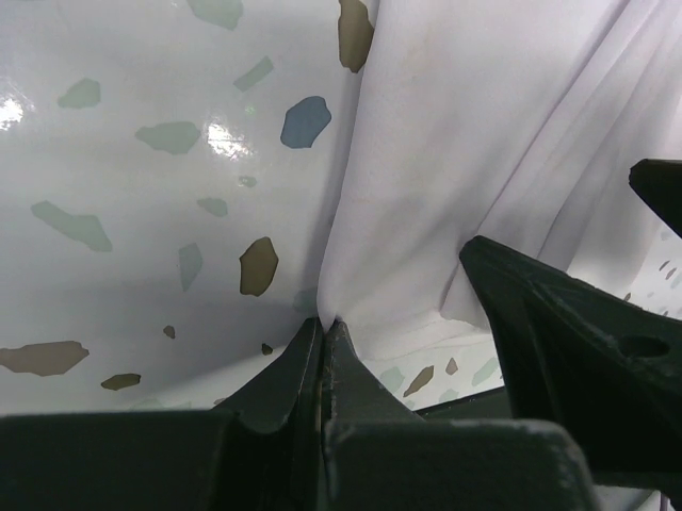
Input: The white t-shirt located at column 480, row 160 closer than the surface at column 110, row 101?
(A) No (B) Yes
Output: A
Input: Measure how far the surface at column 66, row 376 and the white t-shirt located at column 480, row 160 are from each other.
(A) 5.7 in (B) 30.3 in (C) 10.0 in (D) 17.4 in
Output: A
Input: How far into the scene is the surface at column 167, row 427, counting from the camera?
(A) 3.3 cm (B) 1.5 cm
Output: A
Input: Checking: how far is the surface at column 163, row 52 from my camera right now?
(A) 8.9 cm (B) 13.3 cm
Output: A
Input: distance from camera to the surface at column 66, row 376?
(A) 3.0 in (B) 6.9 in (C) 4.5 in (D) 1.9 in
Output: C
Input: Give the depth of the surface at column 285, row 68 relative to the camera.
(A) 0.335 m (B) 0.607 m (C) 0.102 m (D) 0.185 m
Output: C
